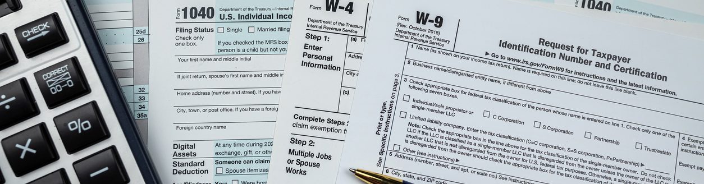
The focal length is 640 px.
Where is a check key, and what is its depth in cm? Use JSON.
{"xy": [41, 35], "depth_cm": 25.1}
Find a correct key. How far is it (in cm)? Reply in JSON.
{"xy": [62, 82], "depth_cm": 25.1}
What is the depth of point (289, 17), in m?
0.293
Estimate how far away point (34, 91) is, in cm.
25.2
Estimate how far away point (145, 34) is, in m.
0.293
